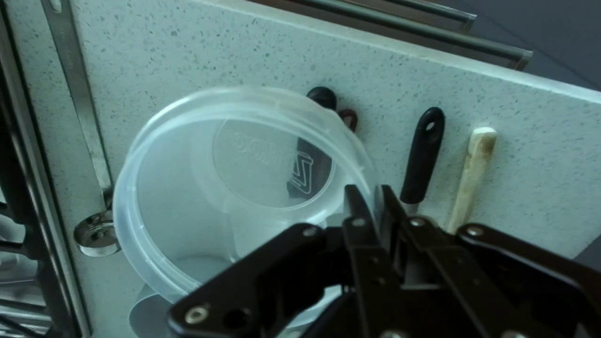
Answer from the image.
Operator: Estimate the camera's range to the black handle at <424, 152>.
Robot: 32.9cm
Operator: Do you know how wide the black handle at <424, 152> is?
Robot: 2.7cm
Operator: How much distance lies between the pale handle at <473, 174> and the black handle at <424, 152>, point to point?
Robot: 6.7cm
